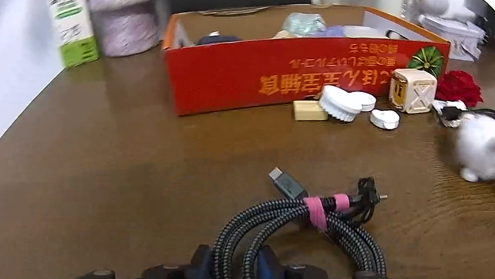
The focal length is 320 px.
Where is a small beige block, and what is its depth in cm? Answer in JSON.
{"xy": [308, 111], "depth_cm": 27.2}
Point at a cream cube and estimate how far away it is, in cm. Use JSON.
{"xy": [413, 90], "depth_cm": 26.6}
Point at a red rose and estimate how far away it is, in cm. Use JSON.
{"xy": [460, 88], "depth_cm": 26.1}
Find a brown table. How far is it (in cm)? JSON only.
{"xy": [111, 153], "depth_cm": 26.4}
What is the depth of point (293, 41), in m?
0.262
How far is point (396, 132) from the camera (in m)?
0.257
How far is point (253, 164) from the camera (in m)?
0.235
